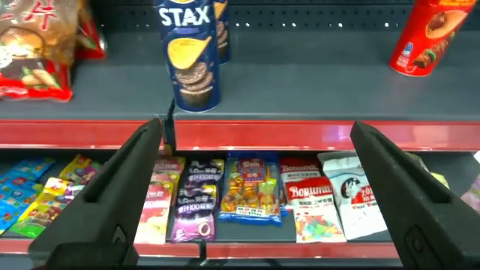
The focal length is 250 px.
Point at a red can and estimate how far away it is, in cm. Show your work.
Pixel: (437, 18)
Opposite edges: (409, 18), (449, 44)
Size in pixels = sqrt((449 - 409)^2 + (44 - 18)^2) = 48 px
Actual size ≈ 6.7 cm
Depth = focal length * actual size / size in pixels = 250 * 6.7 / 48 = 34.9 cm
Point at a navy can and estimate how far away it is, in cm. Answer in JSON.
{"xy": [185, 15], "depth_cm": 24.4}
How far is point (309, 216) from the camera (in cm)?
63.1
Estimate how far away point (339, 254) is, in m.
0.63
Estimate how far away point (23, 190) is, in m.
0.72
